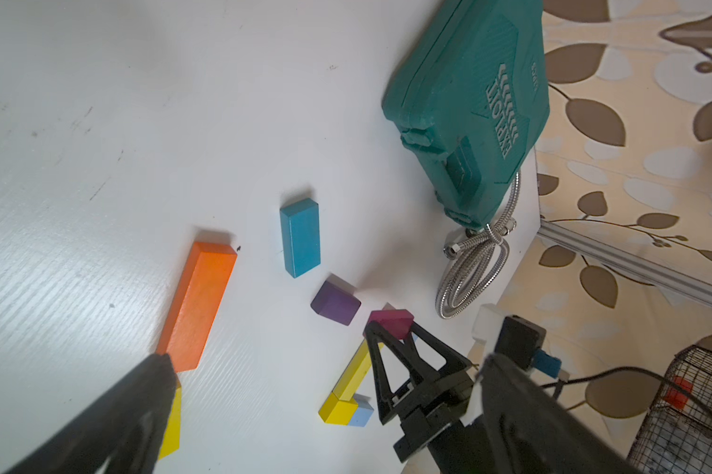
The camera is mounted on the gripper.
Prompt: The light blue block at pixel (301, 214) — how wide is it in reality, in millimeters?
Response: Roughly 32 mm.

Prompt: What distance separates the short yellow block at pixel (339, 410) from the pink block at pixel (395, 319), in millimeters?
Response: Somewhere around 146 mm.

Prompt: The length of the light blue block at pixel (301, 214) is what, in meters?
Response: Estimated 0.061 m.

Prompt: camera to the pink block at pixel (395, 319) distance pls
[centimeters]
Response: The depth is 36.0 cm.

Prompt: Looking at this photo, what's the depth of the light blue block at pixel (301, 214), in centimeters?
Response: It's roughly 25.3 cm from the lens.

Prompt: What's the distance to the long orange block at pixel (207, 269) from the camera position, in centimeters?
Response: Depth: 21.4 cm.

